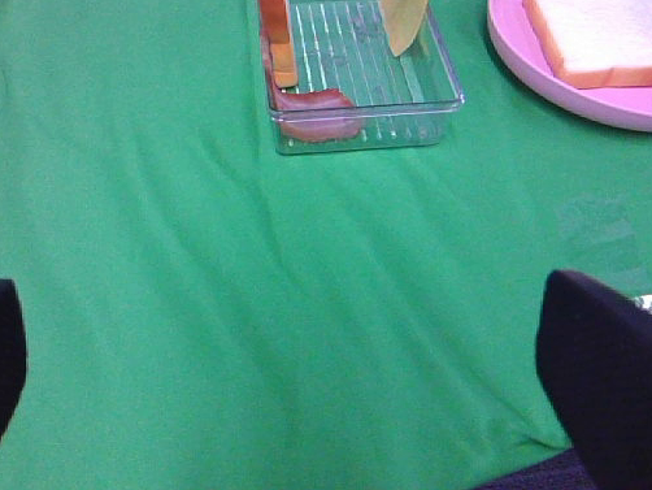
> Left/right offset of the green cloth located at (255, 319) with respect to the end effector? Tell me briefly.
Should be 1.2 cm to the left.
> how much further forward from the gripper tips to the green cloth
Tell me briefly.
Roughly 21.8 cm.
